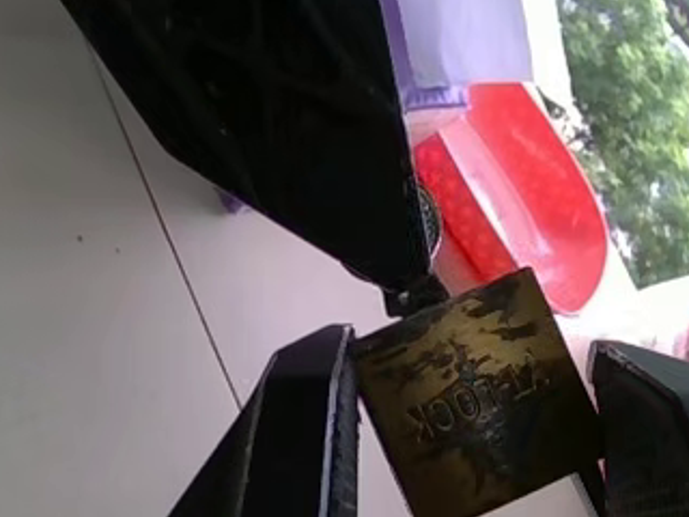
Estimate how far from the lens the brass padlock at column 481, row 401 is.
3.9 in
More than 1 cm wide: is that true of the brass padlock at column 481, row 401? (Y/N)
Y
